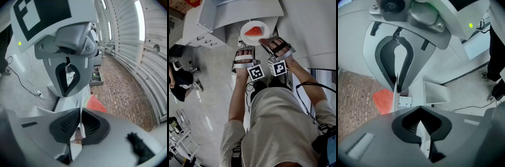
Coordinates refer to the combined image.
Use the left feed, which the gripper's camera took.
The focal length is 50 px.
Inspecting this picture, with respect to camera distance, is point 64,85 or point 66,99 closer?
point 64,85

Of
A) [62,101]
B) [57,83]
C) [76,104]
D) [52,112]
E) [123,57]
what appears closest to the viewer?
[57,83]

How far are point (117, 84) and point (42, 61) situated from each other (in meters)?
1.944

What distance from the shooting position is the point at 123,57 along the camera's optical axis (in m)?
1.653

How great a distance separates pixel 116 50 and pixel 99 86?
10.315ft

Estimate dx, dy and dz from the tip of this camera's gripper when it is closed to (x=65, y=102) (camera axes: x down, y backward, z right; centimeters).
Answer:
(16.2, -39.7, -18.7)

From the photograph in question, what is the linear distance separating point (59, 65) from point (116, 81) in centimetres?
154.8

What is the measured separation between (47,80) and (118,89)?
1697 millimetres

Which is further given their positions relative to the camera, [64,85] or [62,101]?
[62,101]

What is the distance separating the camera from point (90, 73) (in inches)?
3.52

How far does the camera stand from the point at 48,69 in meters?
0.086

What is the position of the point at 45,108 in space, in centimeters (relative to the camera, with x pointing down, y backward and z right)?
(52.7, -81.0, -78.4)

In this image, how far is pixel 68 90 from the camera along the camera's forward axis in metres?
0.110

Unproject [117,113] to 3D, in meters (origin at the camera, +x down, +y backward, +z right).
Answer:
(0.546, -0.710, 0.610)

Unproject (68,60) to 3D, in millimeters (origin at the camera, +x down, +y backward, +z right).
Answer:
(-41, -80, -26)

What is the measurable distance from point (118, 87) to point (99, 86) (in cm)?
48.7

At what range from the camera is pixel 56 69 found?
8.5cm

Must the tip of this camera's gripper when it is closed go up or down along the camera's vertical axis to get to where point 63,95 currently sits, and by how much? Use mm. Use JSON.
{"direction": "up", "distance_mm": 23}

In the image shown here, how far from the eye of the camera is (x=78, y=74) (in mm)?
93

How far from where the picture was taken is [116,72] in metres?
1.630

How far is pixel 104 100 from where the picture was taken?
972mm

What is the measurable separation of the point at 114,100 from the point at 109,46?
4572mm

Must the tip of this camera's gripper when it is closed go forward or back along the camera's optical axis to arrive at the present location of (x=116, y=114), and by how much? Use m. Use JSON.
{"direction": "forward", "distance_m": 0.600}

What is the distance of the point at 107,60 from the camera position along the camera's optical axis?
8.821 feet

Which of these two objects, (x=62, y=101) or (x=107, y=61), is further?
(x=107, y=61)

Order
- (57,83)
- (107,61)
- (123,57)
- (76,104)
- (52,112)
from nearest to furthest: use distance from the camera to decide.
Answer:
(57,83)
(52,112)
(76,104)
(123,57)
(107,61)

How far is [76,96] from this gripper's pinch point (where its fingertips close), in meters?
0.682
